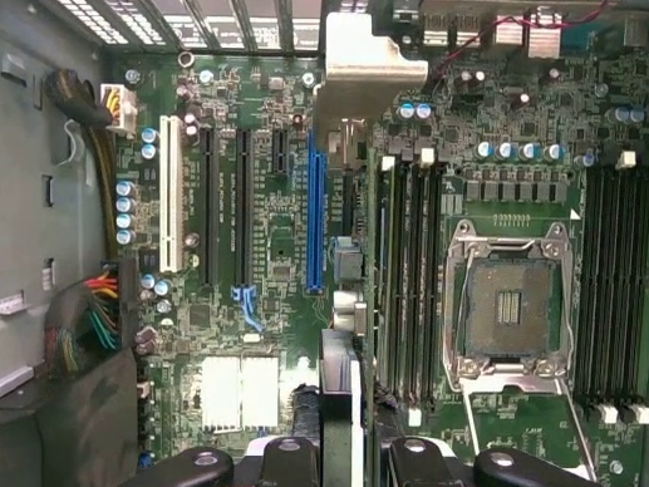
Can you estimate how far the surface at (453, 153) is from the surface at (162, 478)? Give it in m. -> 0.245 m
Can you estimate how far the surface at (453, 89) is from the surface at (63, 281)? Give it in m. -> 0.233 m
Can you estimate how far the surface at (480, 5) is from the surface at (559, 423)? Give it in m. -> 0.245 m
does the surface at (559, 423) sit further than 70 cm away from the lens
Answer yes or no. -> no
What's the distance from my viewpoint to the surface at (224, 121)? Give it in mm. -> 283 mm
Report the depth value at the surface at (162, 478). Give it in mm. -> 88 mm
